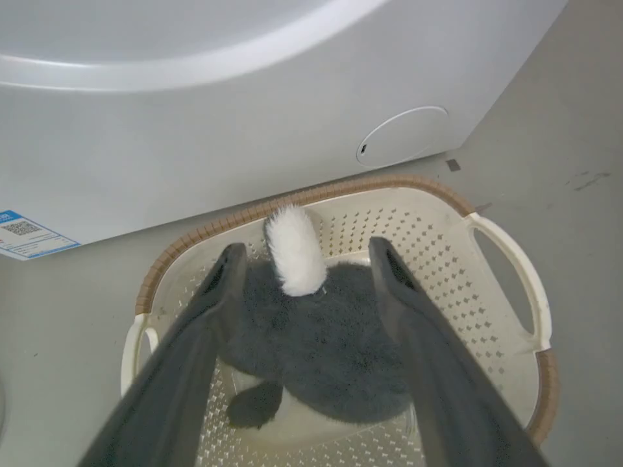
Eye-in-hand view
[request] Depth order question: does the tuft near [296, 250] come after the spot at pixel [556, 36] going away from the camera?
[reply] No.
